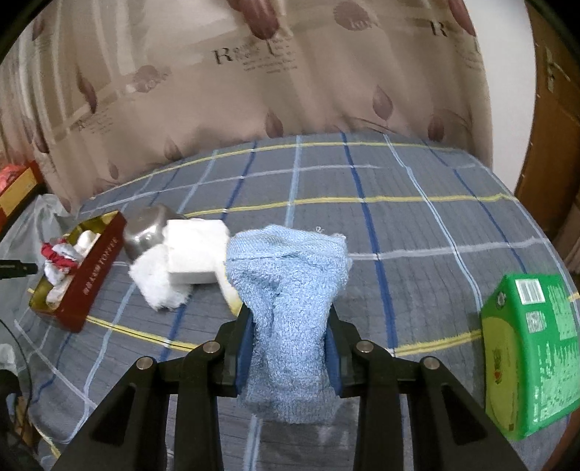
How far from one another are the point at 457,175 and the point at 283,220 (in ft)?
1.120

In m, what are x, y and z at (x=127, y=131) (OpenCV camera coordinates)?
(-0.466, -0.307, 0.484)

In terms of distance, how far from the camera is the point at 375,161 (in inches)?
15.77

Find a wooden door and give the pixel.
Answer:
(555, 117)

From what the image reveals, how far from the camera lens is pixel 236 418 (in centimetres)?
12.9

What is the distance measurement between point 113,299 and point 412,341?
0.363 meters

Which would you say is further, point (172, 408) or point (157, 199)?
point (157, 199)

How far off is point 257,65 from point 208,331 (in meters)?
0.505

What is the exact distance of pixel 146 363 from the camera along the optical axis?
0.199 feet

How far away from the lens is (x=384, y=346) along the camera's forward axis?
15.8 centimetres

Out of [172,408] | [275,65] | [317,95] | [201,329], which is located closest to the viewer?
[172,408]

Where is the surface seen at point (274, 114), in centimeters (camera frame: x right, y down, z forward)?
(-3.7, -28.5, 48.1)

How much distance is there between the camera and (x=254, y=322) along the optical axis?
0.100 meters

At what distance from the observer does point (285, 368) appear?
0.288 feet

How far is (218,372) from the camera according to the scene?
2.64 inches

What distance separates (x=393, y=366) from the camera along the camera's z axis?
63 millimetres

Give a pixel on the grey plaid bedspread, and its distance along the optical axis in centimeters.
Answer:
[418,224], 26.1 centimeters

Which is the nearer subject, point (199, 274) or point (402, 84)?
point (199, 274)

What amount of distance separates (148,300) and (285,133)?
0.463 meters

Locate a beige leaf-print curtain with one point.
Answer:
(289, 80)
